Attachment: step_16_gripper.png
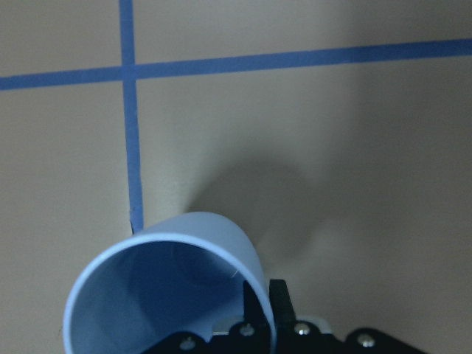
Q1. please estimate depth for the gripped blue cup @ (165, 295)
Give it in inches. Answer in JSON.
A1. {"answer_in": 8.0}

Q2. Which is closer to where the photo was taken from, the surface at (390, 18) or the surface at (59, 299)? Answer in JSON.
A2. {"answer": "surface at (390, 18)"}

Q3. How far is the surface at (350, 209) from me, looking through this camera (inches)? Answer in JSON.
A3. {"answer_in": 8.7}

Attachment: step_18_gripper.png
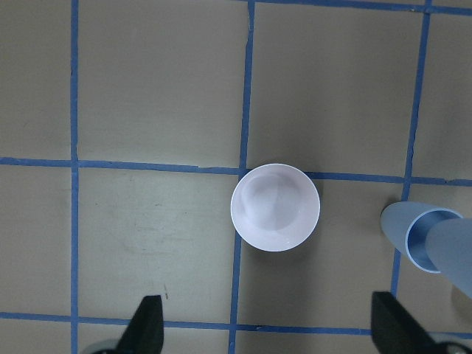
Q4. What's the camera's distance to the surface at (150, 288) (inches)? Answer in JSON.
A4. {"answer_in": 20.2}

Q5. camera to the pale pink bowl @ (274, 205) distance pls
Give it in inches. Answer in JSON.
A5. {"answer_in": 19.7}

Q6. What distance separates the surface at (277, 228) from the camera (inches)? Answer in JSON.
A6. {"answer_in": 19.8}

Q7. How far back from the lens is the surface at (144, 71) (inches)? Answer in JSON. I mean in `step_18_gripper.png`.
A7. {"answer_in": 18.8}

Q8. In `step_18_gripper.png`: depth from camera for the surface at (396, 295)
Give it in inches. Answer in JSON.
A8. {"answer_in": 20.4}

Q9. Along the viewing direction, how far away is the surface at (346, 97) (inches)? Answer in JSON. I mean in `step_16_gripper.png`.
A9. {"answer_in": 8.6}

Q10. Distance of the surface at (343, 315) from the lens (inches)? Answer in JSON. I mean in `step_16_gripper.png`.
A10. {"answer_in": 9.0}

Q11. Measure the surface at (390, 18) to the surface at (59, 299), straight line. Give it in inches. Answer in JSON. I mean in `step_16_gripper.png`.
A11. {"answer_in": 11.6}

